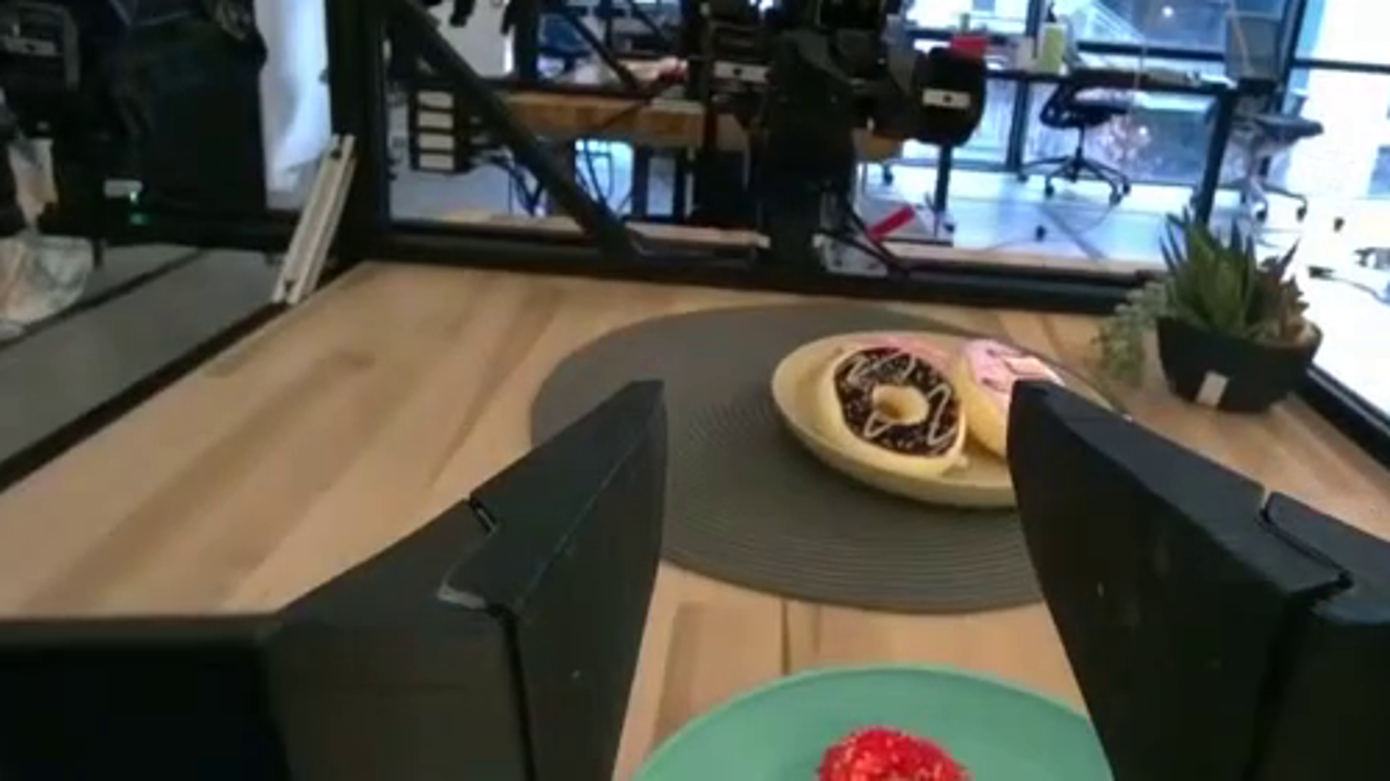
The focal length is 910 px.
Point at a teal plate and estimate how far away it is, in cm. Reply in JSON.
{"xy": [1013, 735], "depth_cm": 30.0}
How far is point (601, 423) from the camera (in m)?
0.09
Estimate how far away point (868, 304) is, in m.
0.74
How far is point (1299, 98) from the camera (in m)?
4.07
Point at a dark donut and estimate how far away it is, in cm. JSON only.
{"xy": [882, 365], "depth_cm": 49.3}
